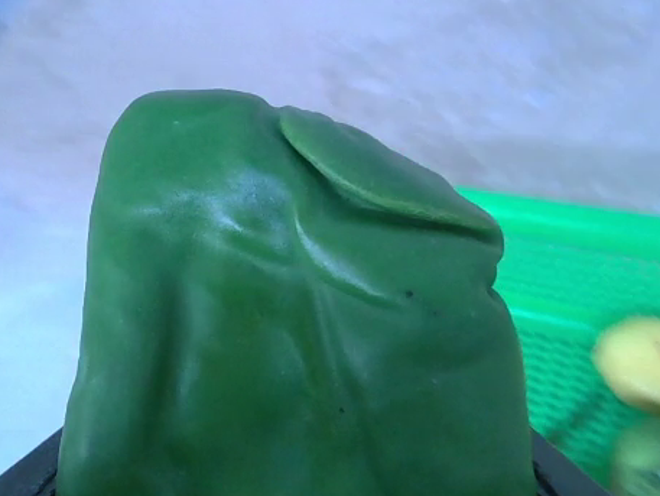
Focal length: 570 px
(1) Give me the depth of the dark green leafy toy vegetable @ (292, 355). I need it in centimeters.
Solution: 7.3cm.
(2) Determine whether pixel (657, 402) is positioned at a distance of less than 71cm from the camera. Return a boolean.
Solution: true
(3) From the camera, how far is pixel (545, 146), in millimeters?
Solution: 408mm or so.
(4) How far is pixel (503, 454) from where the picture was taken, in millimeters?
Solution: Roughly 75mm from the viewpoint.
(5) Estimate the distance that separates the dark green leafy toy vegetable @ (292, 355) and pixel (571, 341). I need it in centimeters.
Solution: Close to 32.4cm.
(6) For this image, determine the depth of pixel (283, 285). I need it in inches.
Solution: About 2.9in from the camera.
